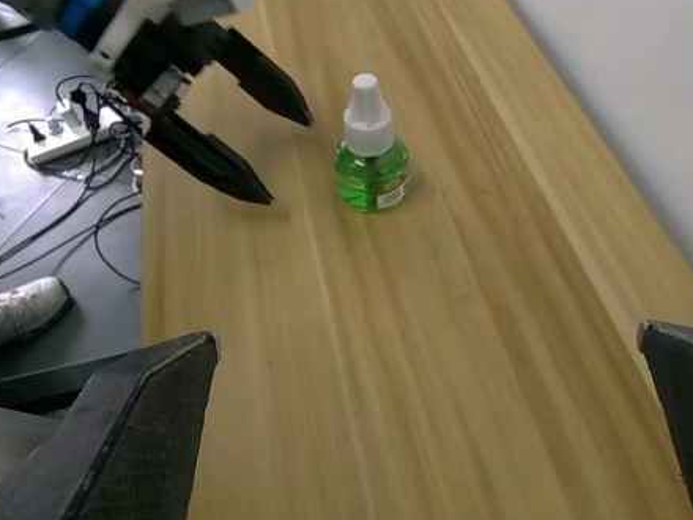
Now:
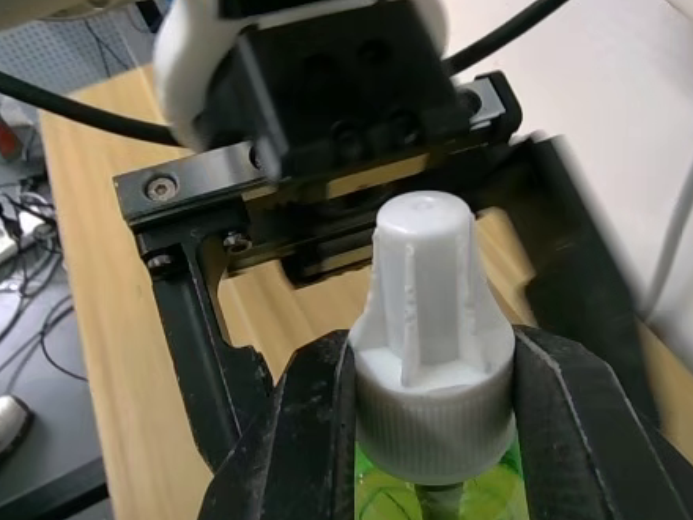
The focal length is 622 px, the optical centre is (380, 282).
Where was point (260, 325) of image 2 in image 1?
[317, 241]
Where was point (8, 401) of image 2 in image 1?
[53, 281]
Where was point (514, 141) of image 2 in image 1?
moved
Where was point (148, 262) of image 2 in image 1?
moved
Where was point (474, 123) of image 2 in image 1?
moved
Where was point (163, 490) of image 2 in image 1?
hidden
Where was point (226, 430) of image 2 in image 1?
moved
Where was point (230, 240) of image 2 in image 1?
moved
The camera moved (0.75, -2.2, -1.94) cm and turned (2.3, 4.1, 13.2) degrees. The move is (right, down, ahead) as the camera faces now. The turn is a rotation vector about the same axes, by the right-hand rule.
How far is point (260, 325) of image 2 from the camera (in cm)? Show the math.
In image 1: (317, 241)
Lens distortion: small
Without the rotation = (317, 241) rotated by (-2.3, -4.1, -13.2) degrees = (267, 286)
Shift in y = 286 - 325 = -39 px
Pixels from centre = 286 - 282 = 4 px
Depth = (focal length · move down - pixels from centre · move ahead) / shift = (622 · (-2.2) - 4 · (-1.94)) / (-39) = (-1368.4 - (-7.76)) / (-39) = -1360.64 / (-39) = 34.9 cm
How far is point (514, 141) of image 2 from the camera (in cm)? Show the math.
In image 1: it moved, so can't triangulate
Depth ≈ 13.8 cm
